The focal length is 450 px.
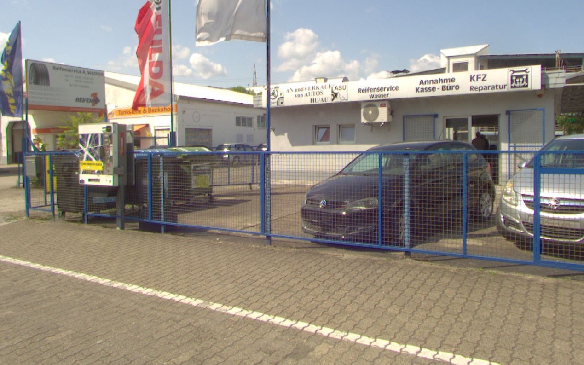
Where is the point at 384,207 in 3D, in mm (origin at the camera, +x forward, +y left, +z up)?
(5366, -1082, -280)

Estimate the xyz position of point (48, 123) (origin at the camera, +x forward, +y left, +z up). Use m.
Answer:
(37.37, 20.50, 4.82)

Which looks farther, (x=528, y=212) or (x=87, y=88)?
(x=87, y=88)

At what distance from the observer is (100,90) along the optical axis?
10772mm

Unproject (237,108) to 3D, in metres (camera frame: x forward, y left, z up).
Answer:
(35.12, 4.31, 5.59)

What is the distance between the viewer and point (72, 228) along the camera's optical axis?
7.84m

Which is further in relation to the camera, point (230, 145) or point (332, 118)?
point (230, 145)

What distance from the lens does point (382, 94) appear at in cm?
1422

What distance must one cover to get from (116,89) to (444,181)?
31799 mm

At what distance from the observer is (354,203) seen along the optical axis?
5.84 meters

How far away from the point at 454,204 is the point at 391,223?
0.88m

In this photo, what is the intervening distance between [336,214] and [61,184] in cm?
592

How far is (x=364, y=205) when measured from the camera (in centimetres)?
617

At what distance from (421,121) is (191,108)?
19918mm

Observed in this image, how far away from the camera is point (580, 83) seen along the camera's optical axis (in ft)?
107

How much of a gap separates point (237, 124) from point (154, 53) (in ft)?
73.8

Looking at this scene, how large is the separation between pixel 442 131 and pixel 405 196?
959 centimetres

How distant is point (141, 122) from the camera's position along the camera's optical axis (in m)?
31.6

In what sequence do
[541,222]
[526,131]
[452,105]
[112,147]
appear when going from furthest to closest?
1. [452,105]
2. [526,131]
3. [112,147]
4. [541,222]

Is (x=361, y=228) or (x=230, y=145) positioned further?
(x=230, y=145)

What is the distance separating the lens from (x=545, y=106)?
1266 cm

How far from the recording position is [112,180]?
751 centimetres

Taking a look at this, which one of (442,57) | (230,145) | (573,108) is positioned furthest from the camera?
(442,57)
